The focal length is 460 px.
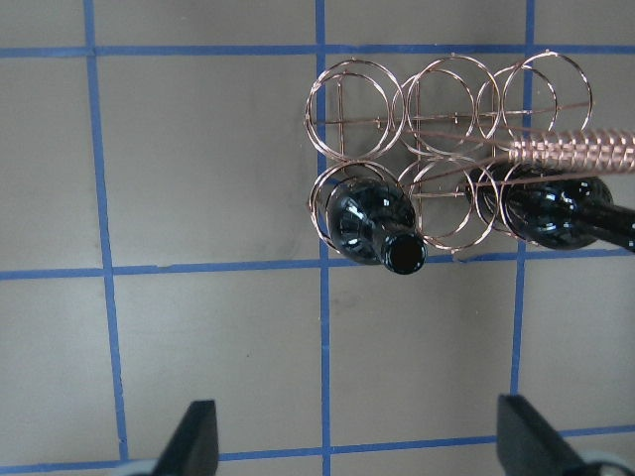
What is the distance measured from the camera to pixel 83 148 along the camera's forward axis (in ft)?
1.61

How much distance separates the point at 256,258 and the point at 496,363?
1.062 ft

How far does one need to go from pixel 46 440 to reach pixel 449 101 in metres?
0.61

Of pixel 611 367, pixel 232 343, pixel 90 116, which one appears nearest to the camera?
pixel 90 116

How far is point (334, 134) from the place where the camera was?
20.11 inches

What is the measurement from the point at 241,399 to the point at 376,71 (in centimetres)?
41.0

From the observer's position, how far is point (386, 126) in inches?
20.20

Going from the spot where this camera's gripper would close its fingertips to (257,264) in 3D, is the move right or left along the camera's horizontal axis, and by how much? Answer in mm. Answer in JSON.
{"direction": "left", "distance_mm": 86}

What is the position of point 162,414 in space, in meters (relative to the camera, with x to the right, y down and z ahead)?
(-0.192, 0.213, 0.544)

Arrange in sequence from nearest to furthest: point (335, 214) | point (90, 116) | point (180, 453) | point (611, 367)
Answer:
point (180, 453) < point (335, 214) < point (90, 116) < point (611, 367)

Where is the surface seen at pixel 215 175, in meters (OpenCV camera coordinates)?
(-0.119, -0.067, 0.508)

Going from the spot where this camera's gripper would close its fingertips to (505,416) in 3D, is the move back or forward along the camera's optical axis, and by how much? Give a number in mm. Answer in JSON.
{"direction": "back", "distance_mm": 21}

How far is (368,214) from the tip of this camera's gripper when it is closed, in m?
0.20

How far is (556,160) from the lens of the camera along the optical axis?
21.0 centimetres

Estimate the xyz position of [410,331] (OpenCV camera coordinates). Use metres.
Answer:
(0.105, 0.117, 0.554)

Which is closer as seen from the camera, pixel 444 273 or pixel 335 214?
pixel 335 214

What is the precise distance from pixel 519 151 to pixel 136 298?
447mm

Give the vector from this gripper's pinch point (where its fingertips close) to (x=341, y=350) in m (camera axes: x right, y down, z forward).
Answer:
(0.011, 0.079, 0.391)

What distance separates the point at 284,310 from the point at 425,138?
257 mm

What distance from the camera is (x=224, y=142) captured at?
503 mm

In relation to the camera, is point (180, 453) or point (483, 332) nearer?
point (180, 453)

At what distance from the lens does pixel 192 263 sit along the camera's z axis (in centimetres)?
52.0

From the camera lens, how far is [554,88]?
0.52 meters

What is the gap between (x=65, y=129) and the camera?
48.8cm

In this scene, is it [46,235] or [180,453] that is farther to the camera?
[46,235]

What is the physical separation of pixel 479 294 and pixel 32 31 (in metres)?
0.57

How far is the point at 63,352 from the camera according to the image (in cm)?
52.4
